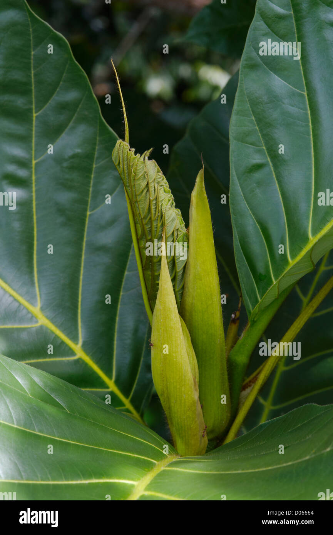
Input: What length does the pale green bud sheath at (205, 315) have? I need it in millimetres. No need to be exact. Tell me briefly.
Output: That's around 165 mm.
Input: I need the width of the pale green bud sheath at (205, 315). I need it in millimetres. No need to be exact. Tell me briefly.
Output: Something like 24 mm.
